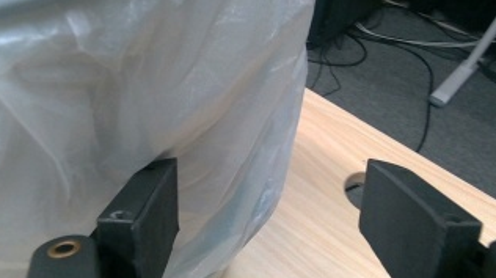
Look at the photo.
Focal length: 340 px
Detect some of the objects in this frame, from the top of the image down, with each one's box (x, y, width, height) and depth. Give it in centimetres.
- black cable: [383, 3, 93, 39]; 186.9 cm
- black cable: [363, 8, 22, 22]; 193.8 cm
- black cable: [411, 46, 58, 15]; 176.8 cm

